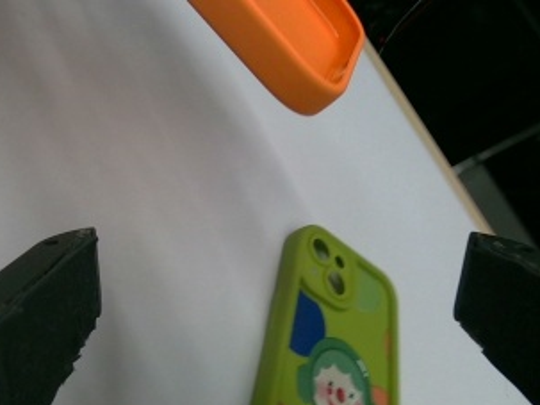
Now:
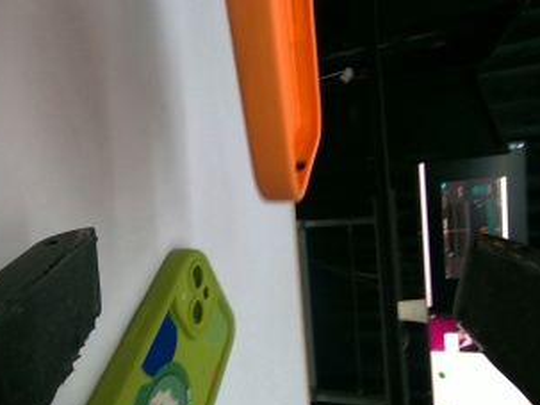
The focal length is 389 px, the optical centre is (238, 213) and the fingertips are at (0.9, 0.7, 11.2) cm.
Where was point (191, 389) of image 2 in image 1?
[363, 360]
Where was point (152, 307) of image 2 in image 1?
[283, 292]
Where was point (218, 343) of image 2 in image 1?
[378, 308]
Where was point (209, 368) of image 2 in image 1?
[377, 335]
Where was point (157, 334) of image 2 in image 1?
[295, 314]
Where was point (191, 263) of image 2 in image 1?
[308, 238]
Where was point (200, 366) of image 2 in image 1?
[364, 335]
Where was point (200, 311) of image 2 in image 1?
[340, 281]
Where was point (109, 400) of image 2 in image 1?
[267, 385]
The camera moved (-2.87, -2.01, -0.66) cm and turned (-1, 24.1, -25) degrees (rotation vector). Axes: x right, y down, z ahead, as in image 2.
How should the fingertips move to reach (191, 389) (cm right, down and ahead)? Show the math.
Same point in image 1: (363, 360)
Lens distortion: small
Corrected for the turn = (363, 360) rotated by (1, -24.1, 25) degrees = (129, 354)
Parallax in x = 129 - 191 = -62 px
Pixels from centre = 129 - 238 = -109 px
Depth = (focal length * move right - pixels from centre * move ahead) / parallax = (389 * (-2.87) - (-109) * (-0.66)) / (-62) = (-1116.43 - 71.94) / (-62) = -1188.37 / (-62) = 19.2 cm
Right of the camera = (x - centre x) * depth / focal length = (191 - 238) * 19.2 / 389 = -2.3 cm
Down from the camera = (y - centre y) * depth / focal length = (389 - 213) * 19.2 / 389 = 8.7 cm
From the fingertips = (right, down, depth) - fingertips = (-2.3, 8.7, 19.2) - (0.9, 0.7, 11.2) = (-3.2, 8.0, 8.0) cm
Is that point where the fingertips would close? no
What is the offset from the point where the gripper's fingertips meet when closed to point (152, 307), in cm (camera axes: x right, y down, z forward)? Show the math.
Same point in image 1: (283, 292)
Lens distortion: small
Corrected for the turn = (283, 292) rotated by (1, -24.1, 25) degrees = (81, 265)
Parallax in x = 81 - 152 = -71 px
Pixels from centre = 81 - 238 = -157 px
Depth = (focal length * move right - pixels from centre * move ahead) / parallax = (389 * (-2.87) - (-157) * (-0.66)) / (-71) = (-1116.43 - 103.62) / (-71) = -1220.05 / (-71) = 17.2 cm
Right of the camera = (x - centre x) * depth / focal length = (152 - 238) * 17.2 / 389 = -3.8 cm
Down from the camera = (y - centre y) * depth / focal length = (307 - 213) * 17.2 / 389 = 4.2 cm
From the fingertips = (right, down, depth) - fingertips = (-3.8, 4.2, 17.2) - (0.9, 0.7, 11.2) = (-4.7, 3.5, 6.0) cm
Is that point where the fingertips would close? no
